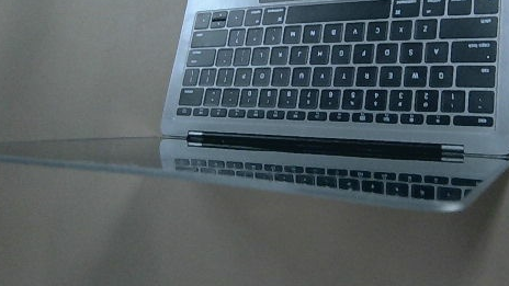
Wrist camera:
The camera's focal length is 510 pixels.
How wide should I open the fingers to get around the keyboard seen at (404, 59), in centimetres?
10.1 cm, roughly.

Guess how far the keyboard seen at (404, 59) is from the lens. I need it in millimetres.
The keyboard seen at (404, 59) sits about 383 mm away.

